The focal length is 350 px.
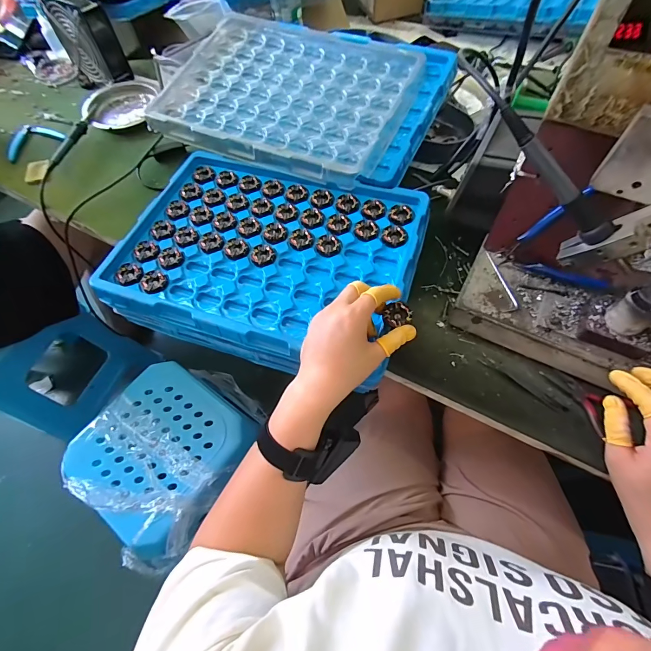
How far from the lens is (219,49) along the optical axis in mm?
599

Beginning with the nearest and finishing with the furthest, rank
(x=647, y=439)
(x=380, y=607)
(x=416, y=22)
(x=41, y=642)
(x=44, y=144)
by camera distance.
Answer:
(x=380, y=607) < (x=647, y=439) < (x=44, y=144) < (x=416, y=22) < (x=41, y=642)

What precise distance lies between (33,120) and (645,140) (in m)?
1.02

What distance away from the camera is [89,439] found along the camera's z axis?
697 millimetres

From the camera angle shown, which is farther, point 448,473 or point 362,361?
point 448,473

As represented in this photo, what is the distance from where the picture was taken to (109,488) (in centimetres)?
65.3

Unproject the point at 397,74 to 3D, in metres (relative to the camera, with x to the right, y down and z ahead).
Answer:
(0.113, -0.395, 0.547)

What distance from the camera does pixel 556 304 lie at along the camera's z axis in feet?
1.29

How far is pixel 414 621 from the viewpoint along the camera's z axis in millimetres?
223

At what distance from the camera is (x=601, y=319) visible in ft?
1.16

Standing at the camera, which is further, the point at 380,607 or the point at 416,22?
the point at 416,22

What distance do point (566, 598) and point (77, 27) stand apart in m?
1.15

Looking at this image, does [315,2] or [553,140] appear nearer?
[553,140]

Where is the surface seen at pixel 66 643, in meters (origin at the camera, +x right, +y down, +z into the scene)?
(-0.783, 0.960, 1.051)

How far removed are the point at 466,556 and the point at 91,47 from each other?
42.44 inches

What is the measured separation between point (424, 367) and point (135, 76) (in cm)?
91.7

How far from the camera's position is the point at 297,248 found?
452 mm

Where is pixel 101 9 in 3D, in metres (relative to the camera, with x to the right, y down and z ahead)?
(-0.451, -0.637, 0.702)

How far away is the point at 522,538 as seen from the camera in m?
0.46

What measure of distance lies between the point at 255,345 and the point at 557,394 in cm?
35.3

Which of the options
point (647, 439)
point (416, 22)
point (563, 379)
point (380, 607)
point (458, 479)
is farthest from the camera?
point (416, 22)

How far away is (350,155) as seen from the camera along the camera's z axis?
48.6 cm

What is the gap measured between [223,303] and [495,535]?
46.9cm
